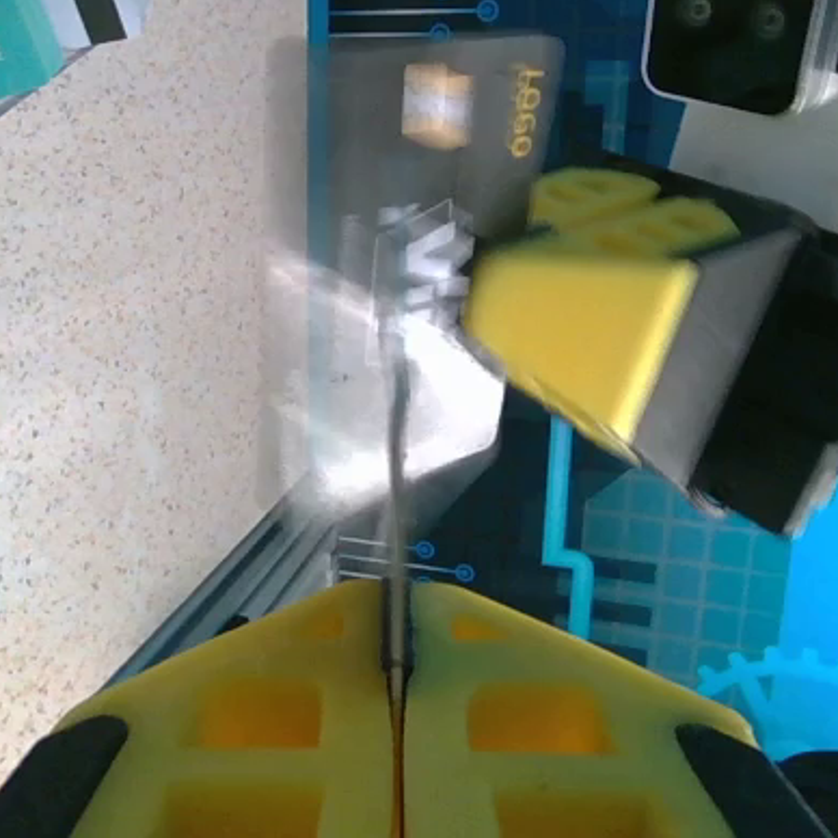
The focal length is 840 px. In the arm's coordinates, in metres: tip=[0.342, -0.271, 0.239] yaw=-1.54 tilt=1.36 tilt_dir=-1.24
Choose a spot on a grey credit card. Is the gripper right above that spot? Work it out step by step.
Grey credit card: at (420, 169)
Where the gripper would land: left of the picture
Offset right in the picture ≈ 0.056 m
Offset up in the picture ≈ 0.049 m
Picture right, in the arm's axes = (cos(yaw), sin(yaw)) = (cos(-1.54), sin(-1.54)) = (0.031, -1.000)
Picture up, in the arm's axes = (-sin(yaw), cos(yaw)) = (1.000, 0.031)
Move = offset right × picture right + offset up × picture up = 0.056 × (0.031, -1.000) + 0.049 × (1.000, 0.031) = (0.051, -0.054) m
Goal = tip + move = (0.342, -0.271) + (0.051, -0.054) = (0.393, -0.325) m
Distance to move = √(0.051² + (-0.054)²) = 0.074 m
Lined up (within 0.02 m)? 0.074 ≥ 0.02, so no
